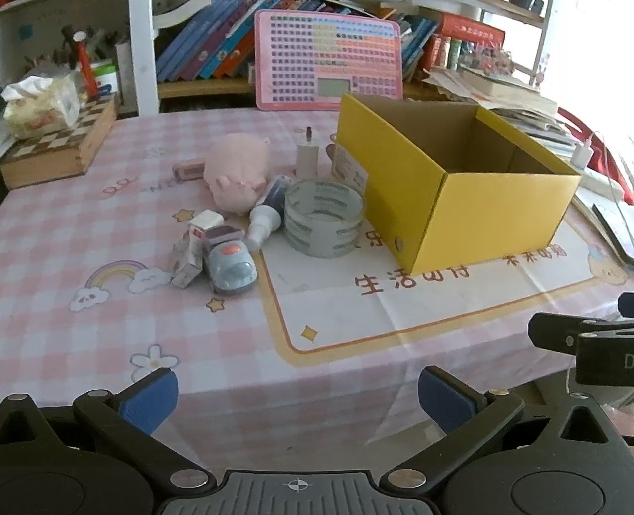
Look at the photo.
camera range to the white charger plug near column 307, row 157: 0.468m
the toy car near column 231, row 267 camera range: 0.304m
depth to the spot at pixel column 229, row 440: 0.284m
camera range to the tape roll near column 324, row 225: 0.349m
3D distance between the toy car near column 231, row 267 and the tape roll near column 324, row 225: 0.098m
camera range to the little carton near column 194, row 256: 0.315m
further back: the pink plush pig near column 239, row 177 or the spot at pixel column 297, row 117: The spot at pixel column 297, row 117
